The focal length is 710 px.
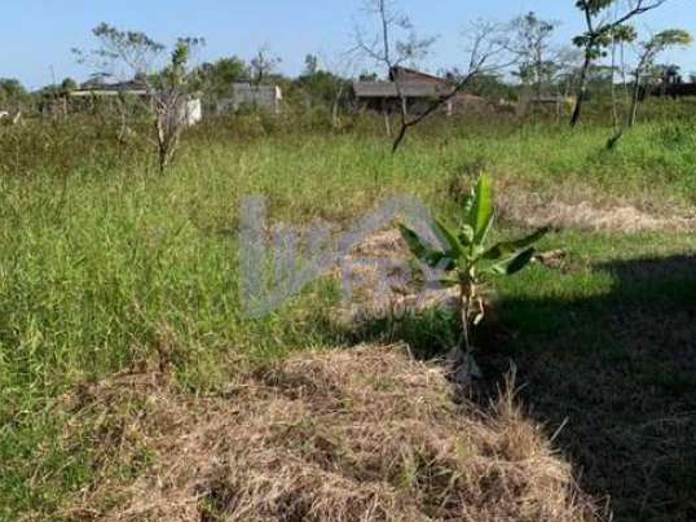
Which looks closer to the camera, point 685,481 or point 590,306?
point 685,481

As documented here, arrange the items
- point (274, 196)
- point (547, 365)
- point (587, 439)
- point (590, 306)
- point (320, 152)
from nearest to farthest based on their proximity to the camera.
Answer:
point (587, 439) → point (547, 365) → point (590, 306) → point (274, 196) → point (320, 152)

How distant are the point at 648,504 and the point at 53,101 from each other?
33.5 feet

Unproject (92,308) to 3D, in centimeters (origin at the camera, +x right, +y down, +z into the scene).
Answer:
(-121, 23, 334)

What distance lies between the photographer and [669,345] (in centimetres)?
394

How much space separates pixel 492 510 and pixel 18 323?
84.8 inches

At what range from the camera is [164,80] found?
8912 mm

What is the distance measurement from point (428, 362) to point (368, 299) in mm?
1048

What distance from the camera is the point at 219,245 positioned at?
173 inches

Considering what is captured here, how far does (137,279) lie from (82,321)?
42 cm

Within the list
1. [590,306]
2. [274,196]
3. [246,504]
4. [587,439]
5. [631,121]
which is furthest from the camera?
[631,121]

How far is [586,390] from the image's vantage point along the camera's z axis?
3.42 metres

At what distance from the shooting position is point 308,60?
90.1 feet

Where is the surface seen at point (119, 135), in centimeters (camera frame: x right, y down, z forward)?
(-280, -154, 870)

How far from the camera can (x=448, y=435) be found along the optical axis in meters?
2.76

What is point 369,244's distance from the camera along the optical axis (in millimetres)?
6353

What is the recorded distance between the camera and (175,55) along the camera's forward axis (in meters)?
8.96

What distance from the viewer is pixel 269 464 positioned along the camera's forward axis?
8.55 ft

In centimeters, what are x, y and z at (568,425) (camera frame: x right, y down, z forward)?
(98, 73, 312)

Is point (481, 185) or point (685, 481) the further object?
point (481, 185)

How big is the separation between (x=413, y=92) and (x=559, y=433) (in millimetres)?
17706

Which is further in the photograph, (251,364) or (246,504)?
(251,364)

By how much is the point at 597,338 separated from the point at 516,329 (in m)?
0.45
